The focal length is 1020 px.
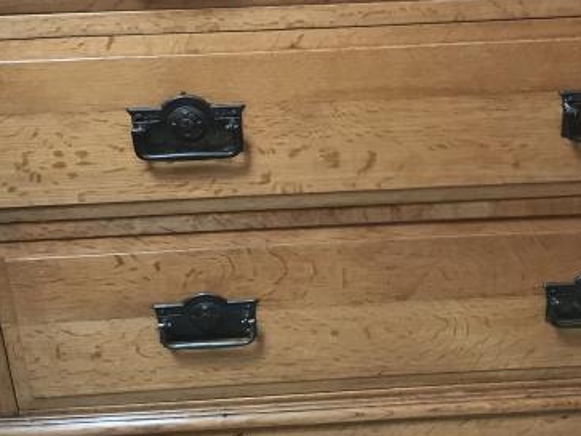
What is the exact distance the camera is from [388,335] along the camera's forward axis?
115 centimetres

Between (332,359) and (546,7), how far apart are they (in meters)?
0.46

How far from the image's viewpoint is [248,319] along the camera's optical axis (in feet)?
3.70

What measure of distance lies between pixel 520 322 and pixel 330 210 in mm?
257

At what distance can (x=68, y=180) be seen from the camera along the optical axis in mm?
1050

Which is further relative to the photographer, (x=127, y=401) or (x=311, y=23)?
(x=127, y=401)

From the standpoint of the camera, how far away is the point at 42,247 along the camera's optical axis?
3.61 ft

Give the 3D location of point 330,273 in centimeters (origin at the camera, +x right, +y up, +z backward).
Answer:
(4, -6, -111)

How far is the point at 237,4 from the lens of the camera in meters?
0.96

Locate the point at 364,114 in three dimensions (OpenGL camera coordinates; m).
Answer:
(0.07, 0.10, -1.01)

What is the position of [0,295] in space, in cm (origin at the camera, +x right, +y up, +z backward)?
(-31, -8, -113)

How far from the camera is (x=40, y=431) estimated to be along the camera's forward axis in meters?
1.20

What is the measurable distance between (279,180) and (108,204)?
18 cm

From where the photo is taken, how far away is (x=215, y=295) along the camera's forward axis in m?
1.12

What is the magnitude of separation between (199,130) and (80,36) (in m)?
0.14

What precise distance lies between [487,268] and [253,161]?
0.93ft

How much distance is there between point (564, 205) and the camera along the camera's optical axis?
3.49 ft

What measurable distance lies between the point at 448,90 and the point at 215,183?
25 cm

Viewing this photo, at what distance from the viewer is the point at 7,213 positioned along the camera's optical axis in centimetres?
108

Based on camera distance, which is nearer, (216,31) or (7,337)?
(216,31)
